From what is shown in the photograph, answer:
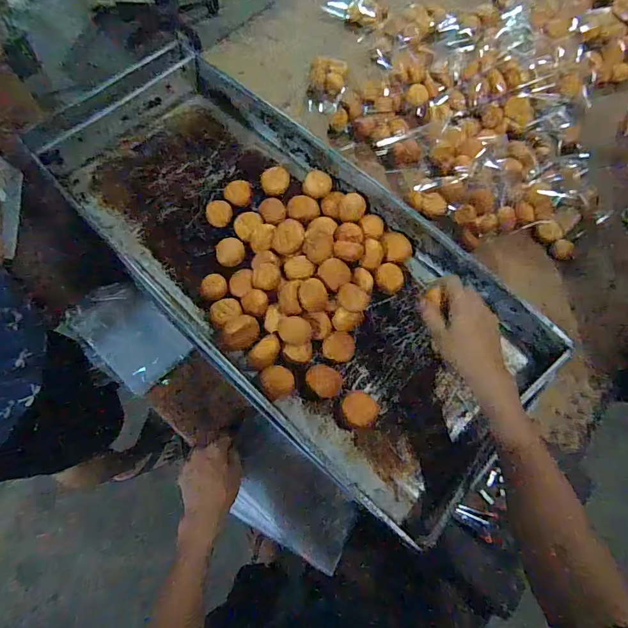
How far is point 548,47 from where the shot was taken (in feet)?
3.198

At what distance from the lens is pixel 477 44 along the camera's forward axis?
1018mm

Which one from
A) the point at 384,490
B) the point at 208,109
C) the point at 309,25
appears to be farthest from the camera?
the point at 309,25

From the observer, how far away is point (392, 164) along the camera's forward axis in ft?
3.008

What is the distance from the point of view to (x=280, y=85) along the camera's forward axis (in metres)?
1.021

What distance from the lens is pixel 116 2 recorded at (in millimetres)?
2188

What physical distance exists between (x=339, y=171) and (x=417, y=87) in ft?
1.354

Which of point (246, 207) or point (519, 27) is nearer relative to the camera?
point (246, 207)

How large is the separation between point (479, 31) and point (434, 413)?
0.984 meters

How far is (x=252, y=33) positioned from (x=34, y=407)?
106.5cm

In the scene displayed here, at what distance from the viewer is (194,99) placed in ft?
2.611

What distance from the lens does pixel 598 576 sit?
384mm

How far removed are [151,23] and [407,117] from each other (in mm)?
2018

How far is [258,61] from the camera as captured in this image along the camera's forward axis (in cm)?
106.4

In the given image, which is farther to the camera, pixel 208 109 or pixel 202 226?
pixel 208 109

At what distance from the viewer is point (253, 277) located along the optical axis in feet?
2.128

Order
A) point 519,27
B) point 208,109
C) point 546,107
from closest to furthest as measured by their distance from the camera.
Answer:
point 208,109, point 546,107, point 519,27

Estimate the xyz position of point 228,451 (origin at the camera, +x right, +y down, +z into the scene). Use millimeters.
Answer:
(-129, 208, 619)

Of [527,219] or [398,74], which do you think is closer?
[527,219]

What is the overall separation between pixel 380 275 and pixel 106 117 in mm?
579

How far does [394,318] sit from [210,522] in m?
0.400

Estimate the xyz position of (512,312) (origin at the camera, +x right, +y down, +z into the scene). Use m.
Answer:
(0.304, -0.002, 0.629)

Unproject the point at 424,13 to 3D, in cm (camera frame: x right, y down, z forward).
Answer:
(28.8, -78.5, 107.4)
